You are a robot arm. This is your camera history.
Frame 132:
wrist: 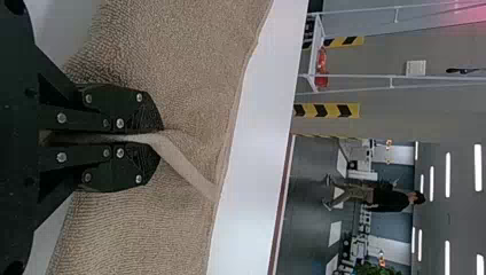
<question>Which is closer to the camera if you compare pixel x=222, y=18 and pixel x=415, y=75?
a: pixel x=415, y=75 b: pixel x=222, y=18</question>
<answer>b: pixel x=222, y=18</answer>
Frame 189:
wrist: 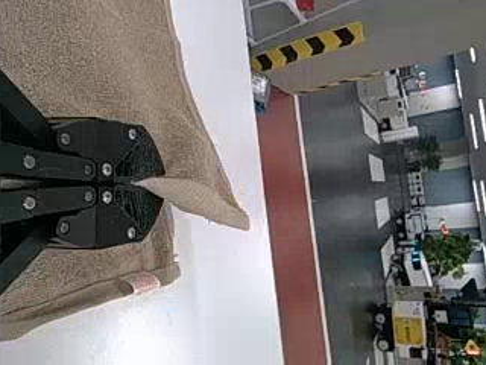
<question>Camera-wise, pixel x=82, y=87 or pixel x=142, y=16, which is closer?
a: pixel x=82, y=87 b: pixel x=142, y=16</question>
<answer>a: pixel x=82, y=87</answer>
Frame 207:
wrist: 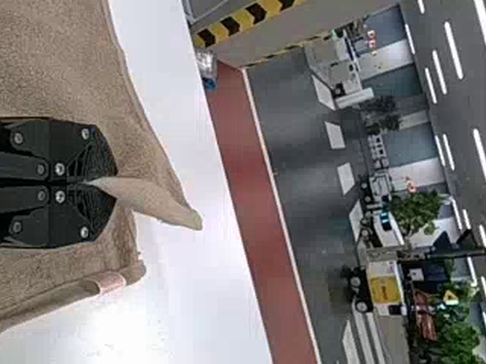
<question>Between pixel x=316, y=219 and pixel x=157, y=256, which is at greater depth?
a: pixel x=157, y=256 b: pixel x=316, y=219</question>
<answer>b: pixel x=316, y=219</answer>
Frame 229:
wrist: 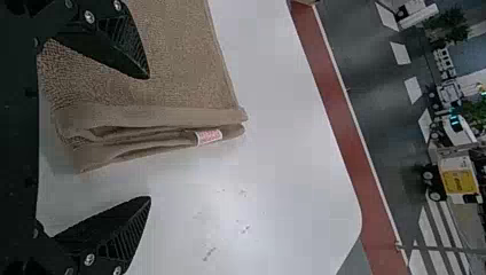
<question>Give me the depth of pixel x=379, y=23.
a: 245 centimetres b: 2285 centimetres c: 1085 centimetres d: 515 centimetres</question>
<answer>d: 515 centimetres</answer>
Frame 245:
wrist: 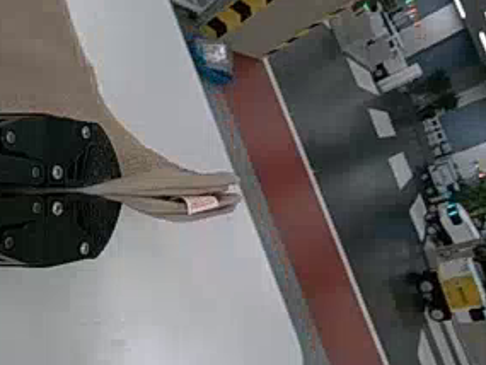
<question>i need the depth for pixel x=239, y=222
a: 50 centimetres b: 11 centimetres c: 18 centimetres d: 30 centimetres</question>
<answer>a: 50 centimetres</answer>
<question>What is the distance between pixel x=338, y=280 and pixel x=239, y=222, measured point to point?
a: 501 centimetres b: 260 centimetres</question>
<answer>b: 260 centimetres</answer>
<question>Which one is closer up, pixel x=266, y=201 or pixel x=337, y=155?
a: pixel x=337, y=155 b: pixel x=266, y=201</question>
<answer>b: pixel x=266, y=201</answer>
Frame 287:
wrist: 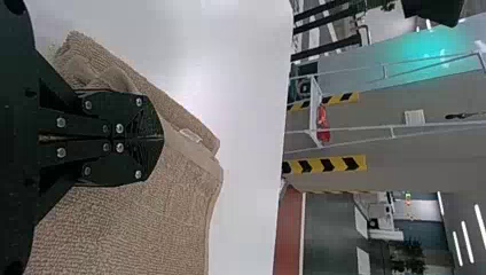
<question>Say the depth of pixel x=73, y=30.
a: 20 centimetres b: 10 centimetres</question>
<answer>a: 20 centimetres</answer>
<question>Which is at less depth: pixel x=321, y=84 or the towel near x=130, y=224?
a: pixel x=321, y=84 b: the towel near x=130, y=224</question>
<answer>b: the towel near x=130, y=224</answer>
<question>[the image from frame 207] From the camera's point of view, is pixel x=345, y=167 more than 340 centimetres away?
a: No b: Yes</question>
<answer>b: Yes</answer>
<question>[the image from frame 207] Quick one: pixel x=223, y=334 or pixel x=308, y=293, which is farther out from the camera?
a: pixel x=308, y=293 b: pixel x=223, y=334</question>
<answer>a: pixel x=308, y=293</answer>
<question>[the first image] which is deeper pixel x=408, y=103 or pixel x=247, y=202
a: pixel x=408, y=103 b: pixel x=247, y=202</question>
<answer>a: pixel x=408, y=103</answer>
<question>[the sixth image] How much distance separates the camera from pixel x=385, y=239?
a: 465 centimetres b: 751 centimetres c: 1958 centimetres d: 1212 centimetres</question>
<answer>b: 751 centimetres</answer>
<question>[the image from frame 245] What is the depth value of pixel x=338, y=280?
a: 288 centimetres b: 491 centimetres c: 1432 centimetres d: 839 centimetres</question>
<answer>a: 288 centimetres</answer>
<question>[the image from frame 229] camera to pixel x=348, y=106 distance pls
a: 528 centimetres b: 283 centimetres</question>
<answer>b: 283 centimetres</answer>
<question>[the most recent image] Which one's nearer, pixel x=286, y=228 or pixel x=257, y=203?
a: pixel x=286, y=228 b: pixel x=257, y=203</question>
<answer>b: pixel x=257, y=203</answer>
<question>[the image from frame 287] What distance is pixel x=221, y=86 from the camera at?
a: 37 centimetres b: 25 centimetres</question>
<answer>a: 37 centimetres</answer>
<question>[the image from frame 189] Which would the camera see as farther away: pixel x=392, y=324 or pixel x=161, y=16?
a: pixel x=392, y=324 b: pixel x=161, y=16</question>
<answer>a: pixel x=392, y=324</answer>
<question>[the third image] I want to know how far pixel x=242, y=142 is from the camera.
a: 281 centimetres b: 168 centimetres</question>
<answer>a: 281 centimetres</answer>
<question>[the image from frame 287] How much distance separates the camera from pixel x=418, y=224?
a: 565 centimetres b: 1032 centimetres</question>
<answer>b: 1032 centimetres</answer>
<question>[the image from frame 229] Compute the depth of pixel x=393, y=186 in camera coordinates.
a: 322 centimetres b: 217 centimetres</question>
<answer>a: 322 centimetres</answer>
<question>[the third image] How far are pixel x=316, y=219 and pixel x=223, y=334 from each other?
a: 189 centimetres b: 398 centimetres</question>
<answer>b: 398 centimetres</answer>
